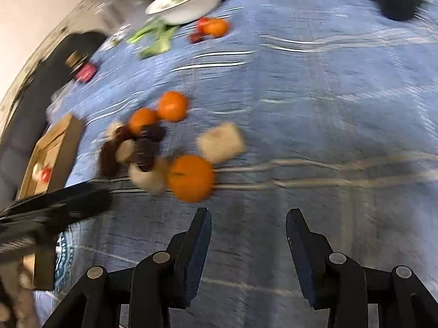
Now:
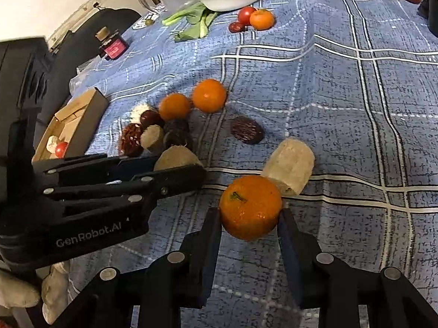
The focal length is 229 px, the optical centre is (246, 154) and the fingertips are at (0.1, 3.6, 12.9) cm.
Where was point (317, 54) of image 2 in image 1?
[266, 52]
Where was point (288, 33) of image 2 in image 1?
[240, 37]
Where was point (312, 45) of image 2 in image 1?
[260, 45]
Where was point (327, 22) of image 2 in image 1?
[275, 21]
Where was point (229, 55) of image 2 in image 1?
[189, 66]
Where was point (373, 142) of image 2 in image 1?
[325, 125]
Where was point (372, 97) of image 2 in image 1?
[322, 84]
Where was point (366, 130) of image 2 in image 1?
[317, 115]
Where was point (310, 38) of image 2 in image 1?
[258, 38]
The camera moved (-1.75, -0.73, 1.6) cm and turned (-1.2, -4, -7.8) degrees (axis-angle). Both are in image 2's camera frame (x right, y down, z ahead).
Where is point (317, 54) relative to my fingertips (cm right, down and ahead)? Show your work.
Match in image 1: (266, 52)
Lens distortion: too large to triangulate
Depth ~ 18.9 cm
Right of the camera ~ 6.5 cm
Down from the camera ~ -9.2 cm
Offset = (right, down, depth) - fingertips = (6.5, -9.2, 18.9) - (0.1, 3.6, 12.9) = (6.4, -12.8, 6.0) cm
Would closing now pinch that exact spot? no
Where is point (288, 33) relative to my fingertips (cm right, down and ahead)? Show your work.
Match in image 1: (240, 37)
Lens distortion: too large to triangulate
Depth ~ 23.6 cm
Right of the camera ~ 4.9 cm
Down from the camera ~ -14.1 cm
Offset = (right, down, depth) - fingertips = (4.9, -14.1, 23.6) - (0.1, 3.6, 12.9) = (4.8, -17.7, 10.7) cm
Would closing now pinch that exact spot? no
